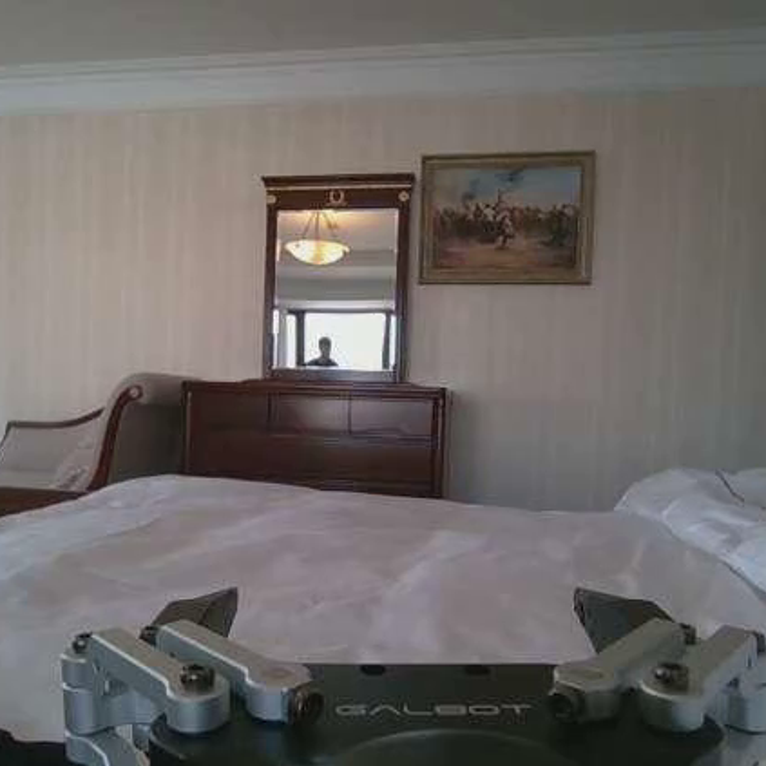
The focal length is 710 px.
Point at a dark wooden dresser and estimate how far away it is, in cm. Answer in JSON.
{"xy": [323, 435], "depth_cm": 300.4}
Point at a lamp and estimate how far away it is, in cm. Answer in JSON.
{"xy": [312, 248], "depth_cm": 341.6}
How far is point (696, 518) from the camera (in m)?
1.049
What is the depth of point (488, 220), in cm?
330.6
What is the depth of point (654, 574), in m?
0.782
